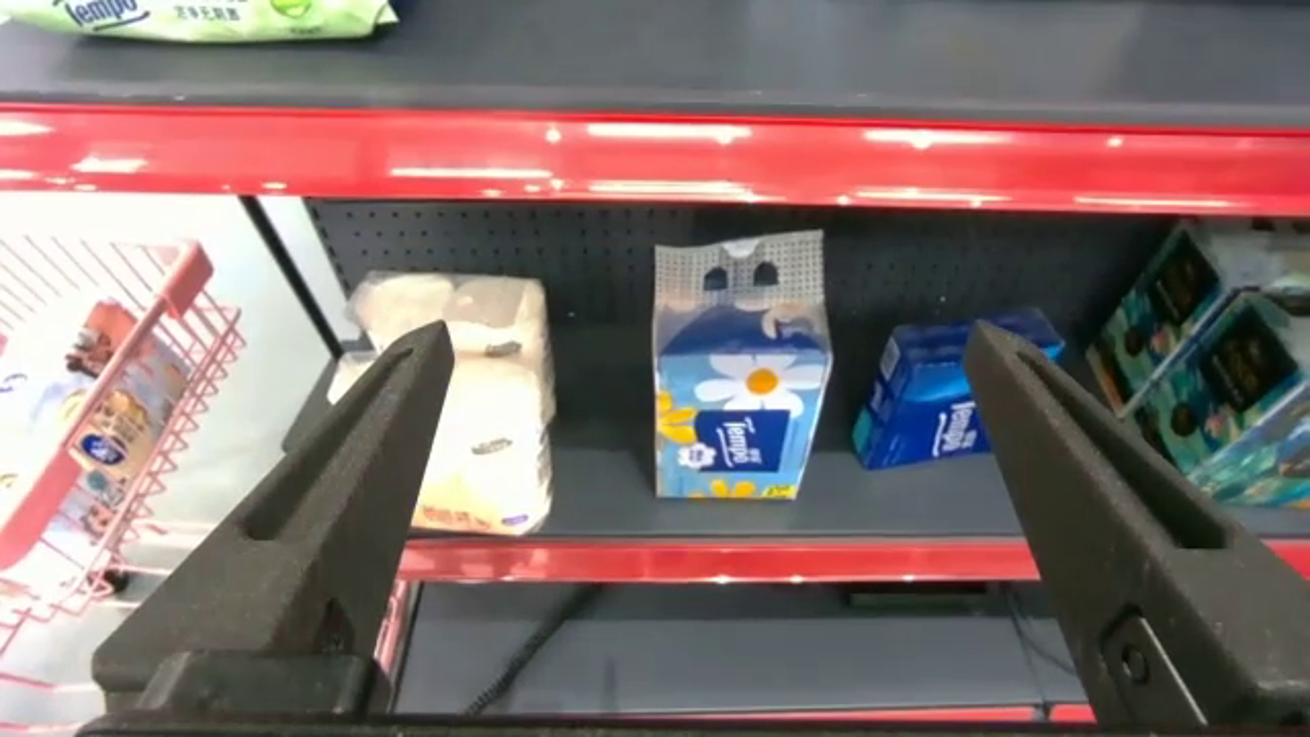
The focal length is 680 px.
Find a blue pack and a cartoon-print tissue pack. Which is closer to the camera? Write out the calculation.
Blue pack: pixel (915, 426), depth ≈ 62.6 cm
Cartoon-print tissue pack: pixel (744, 347), depth ≈ 50.9 cm
Compare the depths: 50.9 < 62.6
Answer: cartoon-print tissue pack
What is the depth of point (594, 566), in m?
0.625
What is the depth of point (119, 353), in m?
0.498
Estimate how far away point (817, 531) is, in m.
0.629
